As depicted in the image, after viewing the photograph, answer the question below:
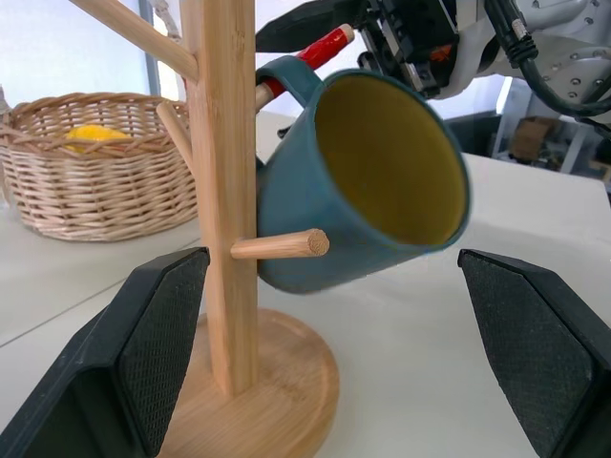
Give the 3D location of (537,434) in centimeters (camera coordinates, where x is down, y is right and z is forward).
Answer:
(3.8, 4.3, 6.9)

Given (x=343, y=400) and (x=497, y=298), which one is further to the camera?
(x=343, y=400)

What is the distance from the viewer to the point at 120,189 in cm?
35.2

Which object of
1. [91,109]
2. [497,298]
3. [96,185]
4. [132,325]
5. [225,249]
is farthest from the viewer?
[91,109]

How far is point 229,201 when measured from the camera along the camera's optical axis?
0.162 meters

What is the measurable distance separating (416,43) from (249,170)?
0.127 metres

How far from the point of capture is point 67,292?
30.9 cm

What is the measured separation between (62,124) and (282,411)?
430mm

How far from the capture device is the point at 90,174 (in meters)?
0.337

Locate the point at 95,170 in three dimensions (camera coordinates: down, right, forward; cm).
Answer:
(-5.4, -18.9, 33.6)

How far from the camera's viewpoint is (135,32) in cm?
12.4

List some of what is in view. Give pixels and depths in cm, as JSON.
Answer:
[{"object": "red-tipped peg", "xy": [321, 48], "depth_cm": 16.5}]

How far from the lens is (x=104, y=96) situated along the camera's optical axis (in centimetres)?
44.4

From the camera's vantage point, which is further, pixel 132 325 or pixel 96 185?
pixel 96 185

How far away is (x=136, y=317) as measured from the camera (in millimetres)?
64

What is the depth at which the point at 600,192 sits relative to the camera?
0.560 metres

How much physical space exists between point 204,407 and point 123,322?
175 mm

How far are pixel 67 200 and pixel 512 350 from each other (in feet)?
1.261
